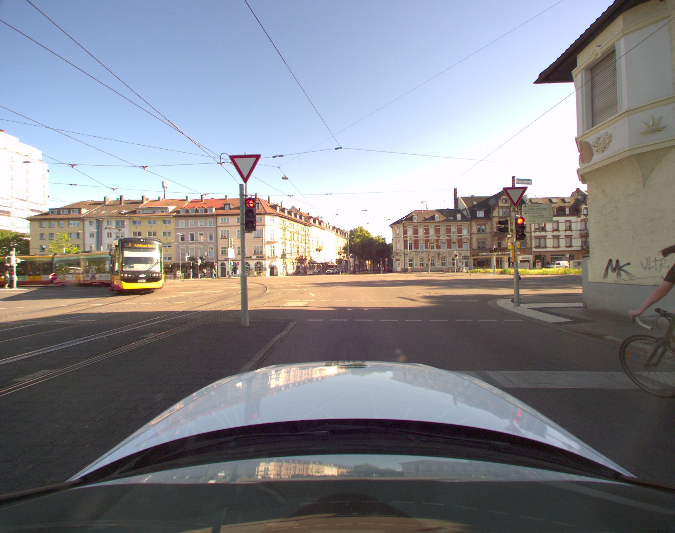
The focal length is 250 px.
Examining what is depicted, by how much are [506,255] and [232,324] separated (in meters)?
63.8

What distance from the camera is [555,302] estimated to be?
29.8 ft

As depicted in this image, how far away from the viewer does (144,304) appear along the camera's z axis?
10.6 m

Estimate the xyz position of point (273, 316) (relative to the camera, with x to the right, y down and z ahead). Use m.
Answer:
(-2.00, 1.48, 7.39)

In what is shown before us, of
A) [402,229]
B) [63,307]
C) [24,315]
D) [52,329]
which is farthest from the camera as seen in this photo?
[402,229]

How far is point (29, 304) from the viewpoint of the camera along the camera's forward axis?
12161 millimetres

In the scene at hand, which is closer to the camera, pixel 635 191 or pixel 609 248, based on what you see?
pixel 635 191

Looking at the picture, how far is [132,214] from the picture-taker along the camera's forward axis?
58352 mm

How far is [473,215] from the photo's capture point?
57475mm

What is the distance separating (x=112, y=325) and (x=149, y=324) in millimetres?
942

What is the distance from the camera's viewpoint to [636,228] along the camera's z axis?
20.8 ft

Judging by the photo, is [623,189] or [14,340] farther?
[623,189]

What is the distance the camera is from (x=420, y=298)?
11.4 m

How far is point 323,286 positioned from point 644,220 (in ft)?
49.8

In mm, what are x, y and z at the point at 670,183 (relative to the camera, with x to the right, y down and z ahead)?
(7301, -1798, 5612)

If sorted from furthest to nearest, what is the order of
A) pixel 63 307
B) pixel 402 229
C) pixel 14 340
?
pixel 402 229 > pixel 63 307 > pixel 14 340

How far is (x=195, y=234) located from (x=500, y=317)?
64.5 metres

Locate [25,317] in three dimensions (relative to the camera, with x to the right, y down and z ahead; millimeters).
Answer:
(-10090, 1653, 8043)

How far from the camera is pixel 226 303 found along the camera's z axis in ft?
34.3

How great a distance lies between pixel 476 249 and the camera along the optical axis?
5717 centimetres

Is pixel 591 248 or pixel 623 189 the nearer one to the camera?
pixel 623 189

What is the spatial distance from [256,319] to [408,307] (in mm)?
5114

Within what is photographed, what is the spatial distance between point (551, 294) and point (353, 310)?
31.8ft
